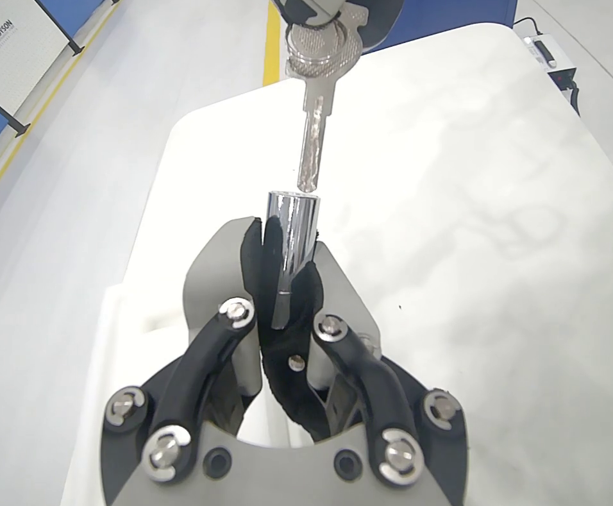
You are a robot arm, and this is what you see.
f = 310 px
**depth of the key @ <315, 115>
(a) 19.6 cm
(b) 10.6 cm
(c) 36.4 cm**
(b)

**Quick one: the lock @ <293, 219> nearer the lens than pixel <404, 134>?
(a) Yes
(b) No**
(a)

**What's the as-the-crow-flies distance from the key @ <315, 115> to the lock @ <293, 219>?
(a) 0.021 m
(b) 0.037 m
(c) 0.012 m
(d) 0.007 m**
(b)

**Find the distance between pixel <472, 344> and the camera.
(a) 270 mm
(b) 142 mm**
(a)

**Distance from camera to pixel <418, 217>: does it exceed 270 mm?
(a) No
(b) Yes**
(b)

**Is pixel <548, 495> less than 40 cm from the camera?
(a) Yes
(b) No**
(a)

